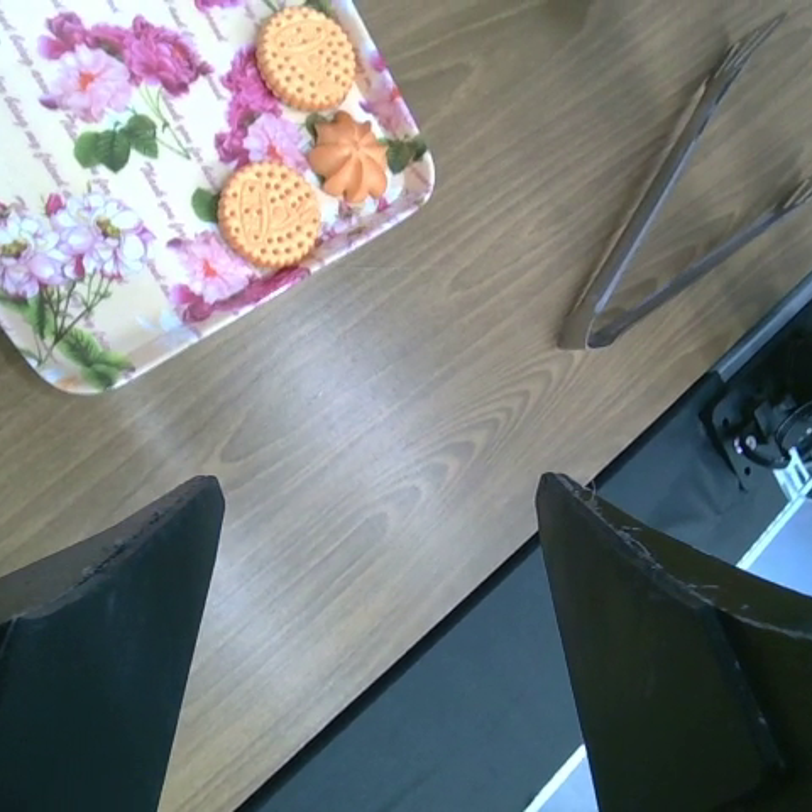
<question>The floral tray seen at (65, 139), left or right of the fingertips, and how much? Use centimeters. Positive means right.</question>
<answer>-13.1</answer>
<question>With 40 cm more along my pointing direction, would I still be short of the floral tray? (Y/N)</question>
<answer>N</answer>
